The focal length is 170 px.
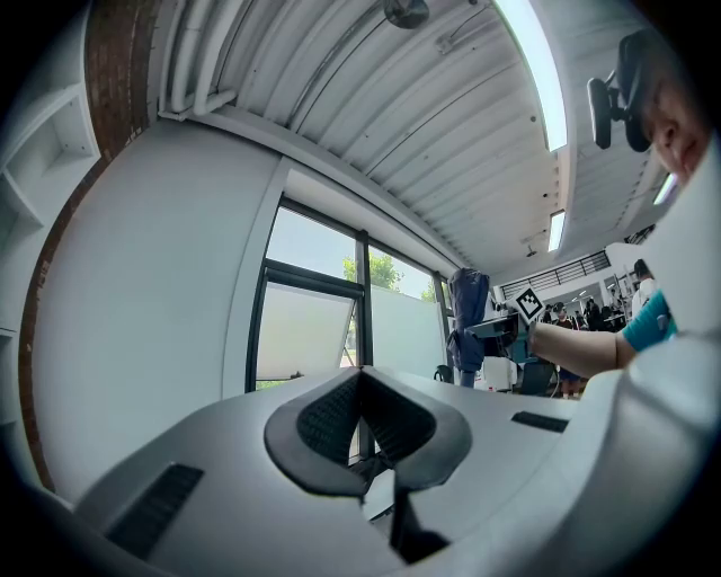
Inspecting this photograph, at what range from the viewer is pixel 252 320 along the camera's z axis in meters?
0.894

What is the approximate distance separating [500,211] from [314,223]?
2.452m

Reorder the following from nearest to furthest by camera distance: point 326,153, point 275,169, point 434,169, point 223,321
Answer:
point 223,321
point 275,169
point 326,153
point 434,169

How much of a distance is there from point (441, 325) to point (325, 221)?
231.6 cm

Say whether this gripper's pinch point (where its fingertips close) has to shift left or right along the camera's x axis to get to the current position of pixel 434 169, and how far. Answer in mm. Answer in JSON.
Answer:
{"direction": "right", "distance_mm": 730}

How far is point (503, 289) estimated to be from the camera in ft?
26.222

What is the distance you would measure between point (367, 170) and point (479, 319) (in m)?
1.655

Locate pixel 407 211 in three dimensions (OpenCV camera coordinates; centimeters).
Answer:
(55.8, -89.5, 186.5)

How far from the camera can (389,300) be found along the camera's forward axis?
1912 mm

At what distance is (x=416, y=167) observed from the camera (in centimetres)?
140.7

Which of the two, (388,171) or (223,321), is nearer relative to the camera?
(223,321)

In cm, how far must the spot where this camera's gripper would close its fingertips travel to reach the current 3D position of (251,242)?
93.2

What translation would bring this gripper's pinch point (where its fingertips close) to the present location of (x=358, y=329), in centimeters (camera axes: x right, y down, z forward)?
(-1.6, 32.5, 138.0)

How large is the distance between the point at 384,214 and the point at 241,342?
1.667 meters

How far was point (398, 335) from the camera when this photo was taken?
1.850m

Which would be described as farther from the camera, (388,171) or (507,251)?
(507,251)

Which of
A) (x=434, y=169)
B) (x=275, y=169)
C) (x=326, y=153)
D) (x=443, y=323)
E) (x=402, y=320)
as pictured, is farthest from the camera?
(x=443, y=323)

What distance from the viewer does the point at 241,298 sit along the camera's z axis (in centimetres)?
69.3

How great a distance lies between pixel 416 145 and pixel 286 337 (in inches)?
76.23

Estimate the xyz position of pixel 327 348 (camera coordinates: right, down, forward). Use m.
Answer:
(-0.287, 0.545, 1.442)

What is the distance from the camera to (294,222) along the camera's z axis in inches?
55.76

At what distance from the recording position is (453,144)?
113.8 centimetres

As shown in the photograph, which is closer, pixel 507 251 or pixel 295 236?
pixel 295 236

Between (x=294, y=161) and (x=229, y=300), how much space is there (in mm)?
1154

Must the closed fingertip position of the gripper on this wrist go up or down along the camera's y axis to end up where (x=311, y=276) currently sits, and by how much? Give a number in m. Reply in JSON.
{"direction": "up", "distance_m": 0.136}

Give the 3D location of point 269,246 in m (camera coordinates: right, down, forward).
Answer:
(-0.697, -0.319, 1.214)

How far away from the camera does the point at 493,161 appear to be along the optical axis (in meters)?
1.214
